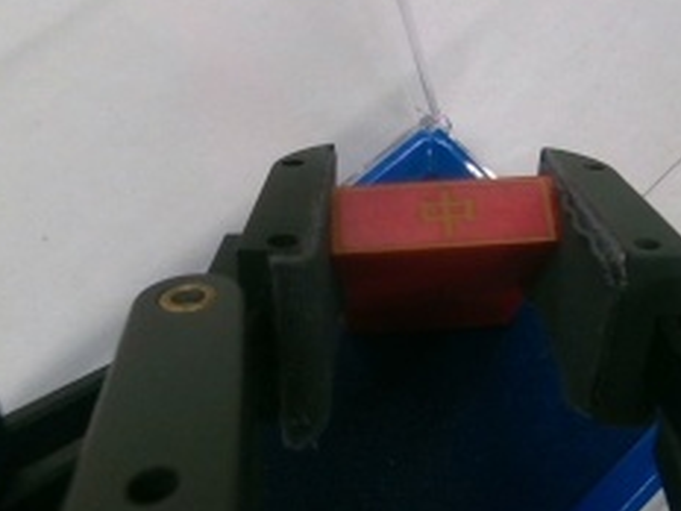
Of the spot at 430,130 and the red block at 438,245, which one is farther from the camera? The spot at 430,130 is further.
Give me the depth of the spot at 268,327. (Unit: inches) About 3.3 in.
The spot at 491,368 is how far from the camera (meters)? 0.120 m or so.
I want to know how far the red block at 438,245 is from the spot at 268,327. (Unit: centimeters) Somewhere around 2.9 cm.
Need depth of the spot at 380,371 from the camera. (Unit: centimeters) The spot at 380,371 sits about 12.3 cm away.
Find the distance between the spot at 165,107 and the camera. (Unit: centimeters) Somewhere near 16.6 cm.
